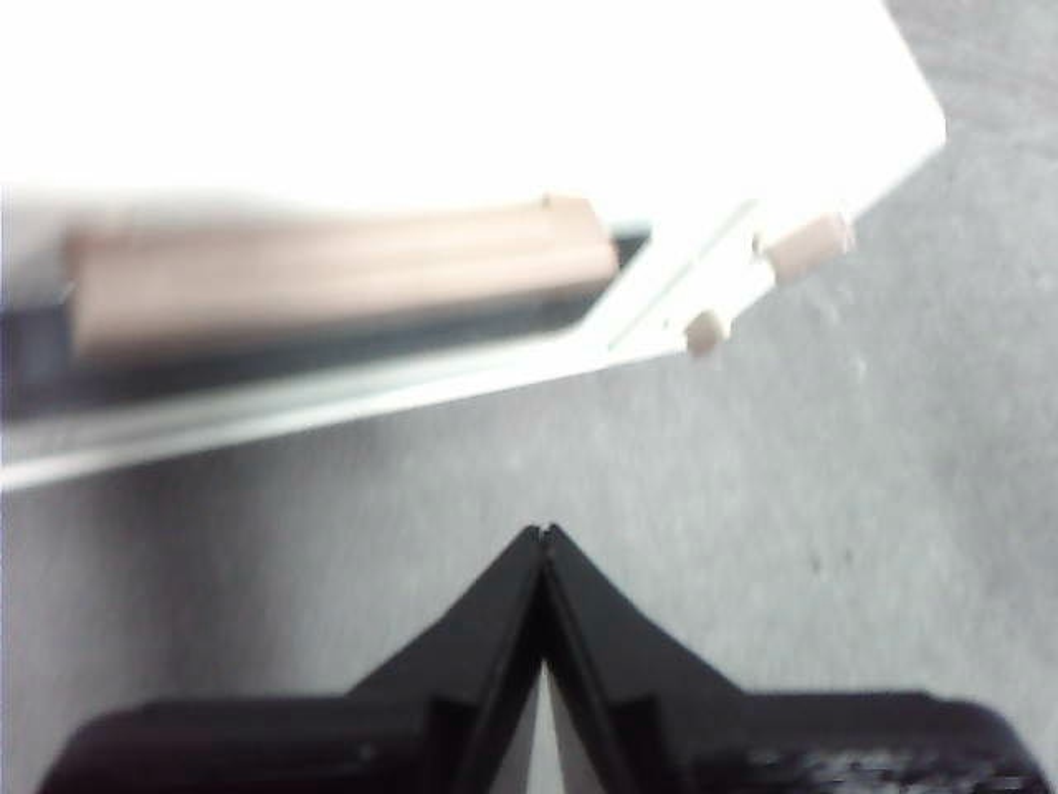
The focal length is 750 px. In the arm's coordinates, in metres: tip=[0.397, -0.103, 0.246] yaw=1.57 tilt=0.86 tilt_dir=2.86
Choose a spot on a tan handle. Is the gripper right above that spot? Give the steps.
Tan handle: pixel (333, 282)
Going straight down, the gripper lands at: (380, 685)
Error right in the picture ~ -0.041 m
Error up in the picture ~ 0.073 m
Picture right, in the arm's axes = (cos(yaw), sin(yaw)) = (cos(1.57), sin(1.57)) = (0.001, 1.000)
Picture up, in the arm's axes = (-sin(yaw), cos(yaw)) = (-1.000, 0.001)
Move = error right * picture right + error up * picture up = -0.041 * (0.001, 1.000) + 0.073 * (-1.000, 0.001) = (-0.073, -0.041) m
Goal = tip + move = (0.397, -0.103) + (-0.073, -0.041) = (0.324, -0.144) m
Length of the move = sqrt((-0.073)**2 + (-0.041)**2) = 0.084 m
Lined up (within 0.02 m)? 0.084 >= 0.02, so no
